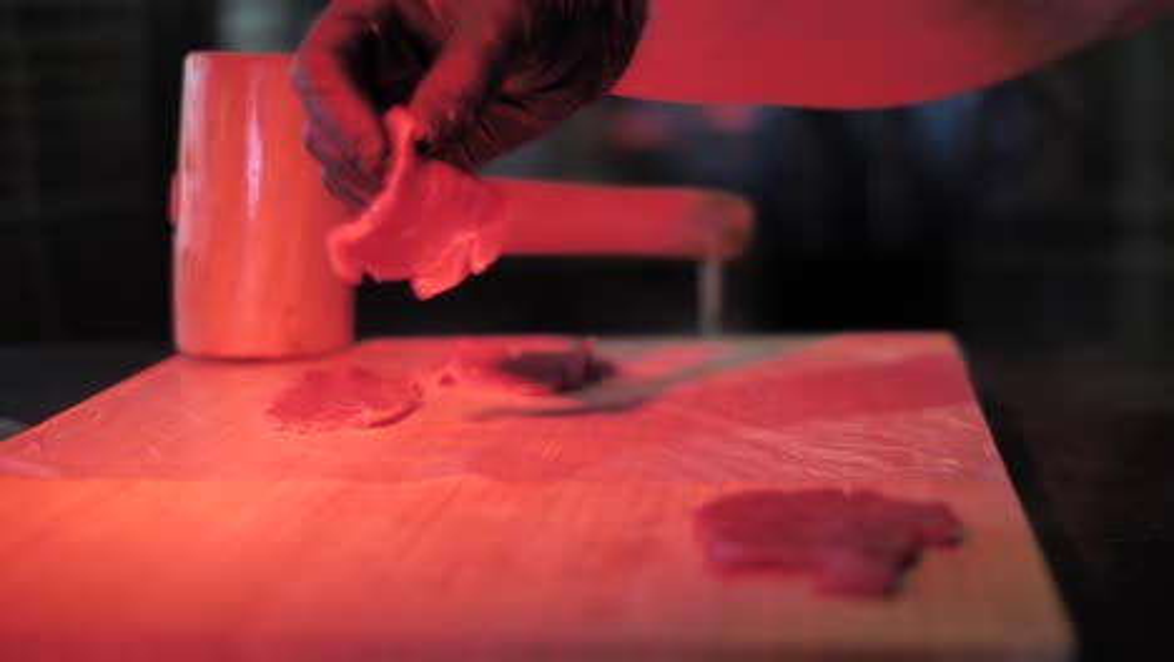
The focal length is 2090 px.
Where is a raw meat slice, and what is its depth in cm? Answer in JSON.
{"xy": [824, 537], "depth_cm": 82.7}
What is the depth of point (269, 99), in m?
1.214
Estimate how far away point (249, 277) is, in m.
1.223
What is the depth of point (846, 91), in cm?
117.9
